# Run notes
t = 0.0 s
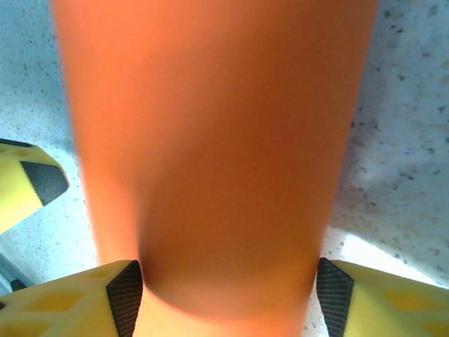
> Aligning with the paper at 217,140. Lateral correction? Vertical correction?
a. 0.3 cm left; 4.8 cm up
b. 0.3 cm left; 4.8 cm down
a
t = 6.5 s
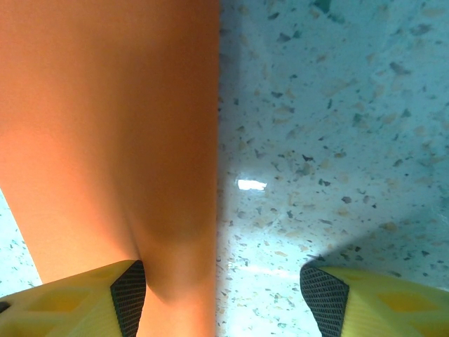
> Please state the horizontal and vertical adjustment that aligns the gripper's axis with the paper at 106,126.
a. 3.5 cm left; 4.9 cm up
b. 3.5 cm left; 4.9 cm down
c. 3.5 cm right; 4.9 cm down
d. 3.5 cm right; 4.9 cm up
a
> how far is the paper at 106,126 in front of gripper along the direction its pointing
0.7 cm
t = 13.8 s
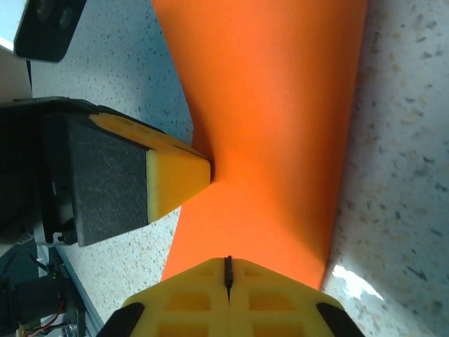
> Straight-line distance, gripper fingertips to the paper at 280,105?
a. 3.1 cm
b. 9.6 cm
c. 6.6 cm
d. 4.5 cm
c
